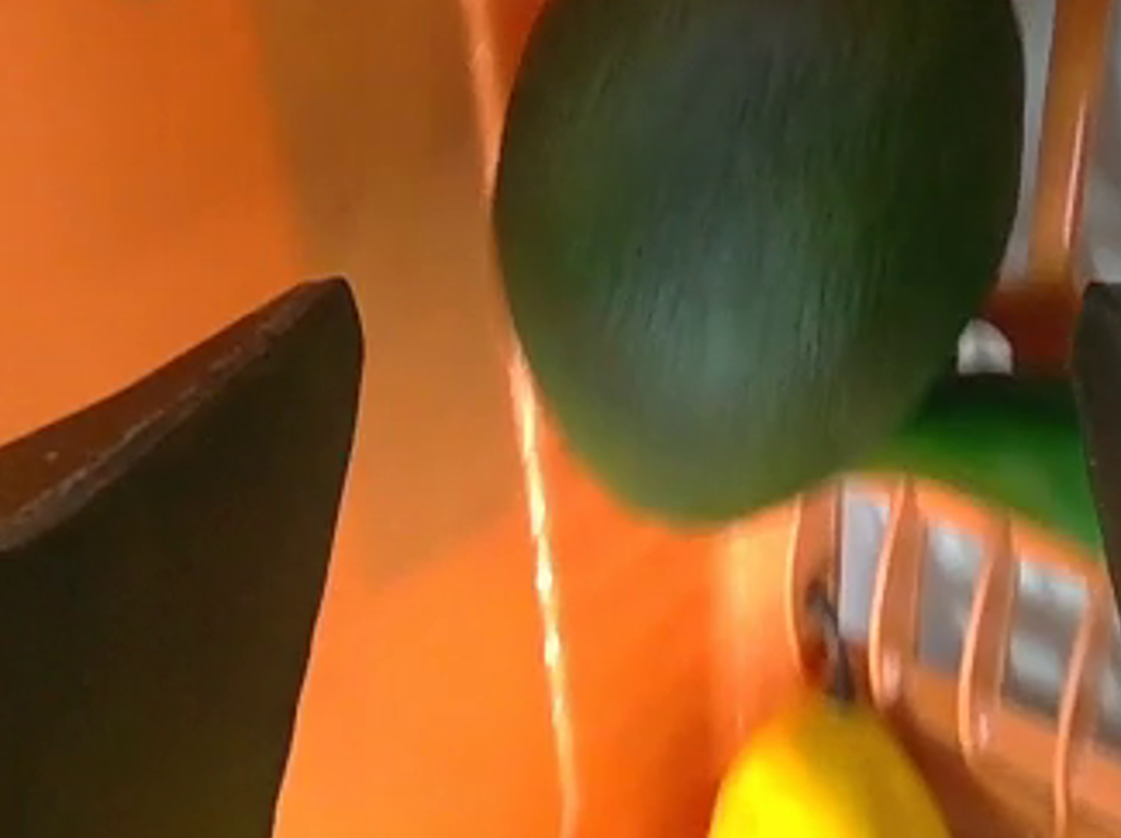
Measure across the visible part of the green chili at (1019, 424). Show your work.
True size ≈ 1.8 cm
Edge pixels: (987, 506), (1038, 377)
Size in pixels = √((1038 - 987)² + (506 - 377)²) = 139 px
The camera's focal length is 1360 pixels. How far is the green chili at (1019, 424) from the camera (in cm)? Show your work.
Depth = focal length × true size / size in pixels = 1360 × 1.8 / 139 = 17.6 cm
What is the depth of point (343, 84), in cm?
16.6
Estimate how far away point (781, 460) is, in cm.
14.6
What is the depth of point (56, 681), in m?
0.085
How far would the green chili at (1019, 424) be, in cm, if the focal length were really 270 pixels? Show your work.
Depth = focal length × true size / size in pixels = 270 × 1.8 / 139 = 3.5 cm
